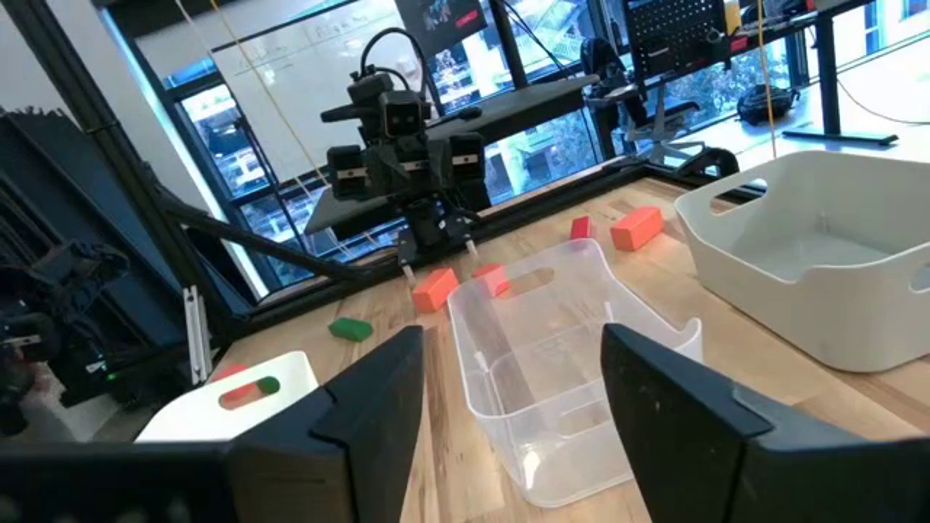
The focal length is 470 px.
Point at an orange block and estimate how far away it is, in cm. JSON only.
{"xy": [641, 224], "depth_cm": 54.9}
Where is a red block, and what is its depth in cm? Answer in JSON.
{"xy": [583, 225], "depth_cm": 64.0}
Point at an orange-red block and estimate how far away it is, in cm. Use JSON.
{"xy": [491, 273], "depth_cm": 43.3}
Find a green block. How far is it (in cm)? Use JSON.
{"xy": [353, 329], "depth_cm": 59.8}
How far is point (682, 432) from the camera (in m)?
0.073
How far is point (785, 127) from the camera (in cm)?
341.1
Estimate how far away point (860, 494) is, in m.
0.043
